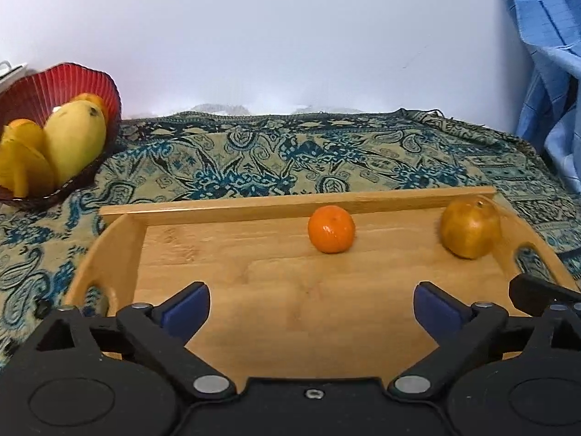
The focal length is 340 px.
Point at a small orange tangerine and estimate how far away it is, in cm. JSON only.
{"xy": [330, 229], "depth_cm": 25.4}
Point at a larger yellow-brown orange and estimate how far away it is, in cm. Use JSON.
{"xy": [470, 227], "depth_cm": 24.8}
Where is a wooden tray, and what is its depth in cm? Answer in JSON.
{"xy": [269, 294], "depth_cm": 23.3}
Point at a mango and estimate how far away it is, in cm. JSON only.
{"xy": [74, 142], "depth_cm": 29.3}
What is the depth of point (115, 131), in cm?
35.7
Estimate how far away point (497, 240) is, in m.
0.253
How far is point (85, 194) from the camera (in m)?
0.286
